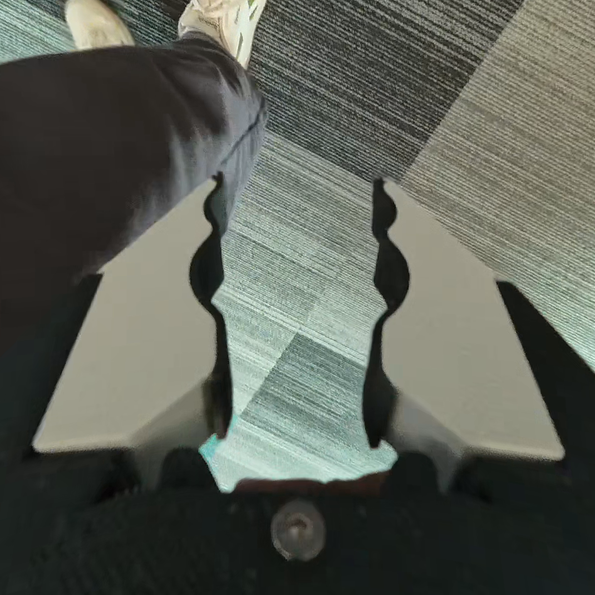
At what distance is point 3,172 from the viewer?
228 mm

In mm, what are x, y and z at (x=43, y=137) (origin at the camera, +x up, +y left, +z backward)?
(98, 152, -257)

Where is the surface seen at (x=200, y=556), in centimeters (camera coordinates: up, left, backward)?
(-2.7, 1.0, -5.3)

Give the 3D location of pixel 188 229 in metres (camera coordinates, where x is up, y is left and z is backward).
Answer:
(0.017, 0.026, -0.105)

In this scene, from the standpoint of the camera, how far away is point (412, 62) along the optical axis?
2.215 feet

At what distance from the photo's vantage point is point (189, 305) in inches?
3.40

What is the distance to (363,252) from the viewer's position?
0.952 meters

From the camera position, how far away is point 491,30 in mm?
618

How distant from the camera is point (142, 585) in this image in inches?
2.04

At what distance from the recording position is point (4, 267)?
0.205 meters

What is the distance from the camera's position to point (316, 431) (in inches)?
55.76

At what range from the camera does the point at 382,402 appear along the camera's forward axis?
7.7 centimetres
